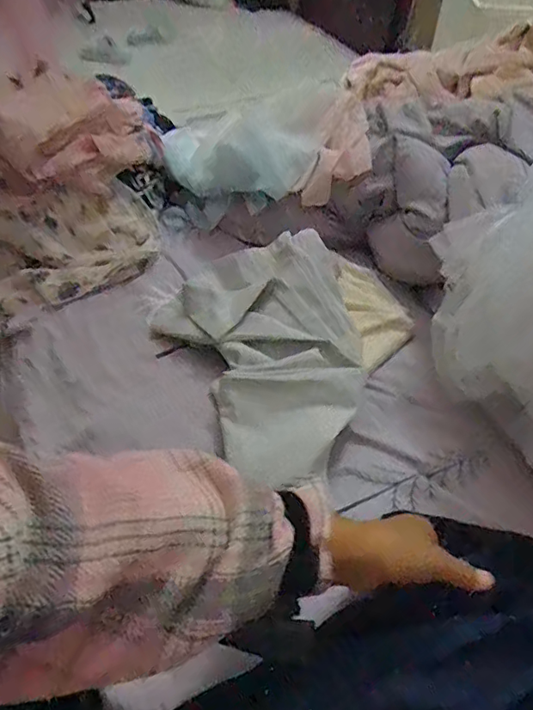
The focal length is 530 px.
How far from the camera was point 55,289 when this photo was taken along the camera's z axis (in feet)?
2.450

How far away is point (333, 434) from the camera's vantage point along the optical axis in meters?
0.559

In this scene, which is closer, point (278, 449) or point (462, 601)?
point (462, 601)

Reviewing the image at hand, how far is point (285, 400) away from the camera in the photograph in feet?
1.887

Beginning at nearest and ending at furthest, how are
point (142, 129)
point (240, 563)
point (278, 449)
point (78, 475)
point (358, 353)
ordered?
point (78, 475) < point (240, 563) < point (278, 449) < point (358, 353) < point (142, 129)

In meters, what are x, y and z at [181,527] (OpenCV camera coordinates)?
(-0.051, 0.104, 0.318)

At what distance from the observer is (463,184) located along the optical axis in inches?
28.36

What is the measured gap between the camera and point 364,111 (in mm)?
834

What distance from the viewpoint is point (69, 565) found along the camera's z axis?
0.276m

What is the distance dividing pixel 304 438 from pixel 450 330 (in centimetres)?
20.9

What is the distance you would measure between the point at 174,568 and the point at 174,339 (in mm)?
407

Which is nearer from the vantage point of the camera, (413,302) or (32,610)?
(32,610)

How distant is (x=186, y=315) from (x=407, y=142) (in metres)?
0.409

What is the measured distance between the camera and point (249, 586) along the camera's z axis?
0.337 metres

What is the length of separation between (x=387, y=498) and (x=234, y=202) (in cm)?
51.8

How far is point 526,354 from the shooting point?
1.715ft

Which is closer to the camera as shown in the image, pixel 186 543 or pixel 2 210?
pixel 186 543

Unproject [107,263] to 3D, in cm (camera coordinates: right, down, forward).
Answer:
(-23.1, -13.3, 76.5)

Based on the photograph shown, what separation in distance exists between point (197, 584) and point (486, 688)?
273 millimetres

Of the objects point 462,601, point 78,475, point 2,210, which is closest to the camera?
point 78,475

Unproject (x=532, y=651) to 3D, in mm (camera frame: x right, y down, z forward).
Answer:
(226, 252, 447)

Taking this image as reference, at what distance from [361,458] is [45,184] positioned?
0.577 m

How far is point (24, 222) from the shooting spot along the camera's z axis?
73.4cm
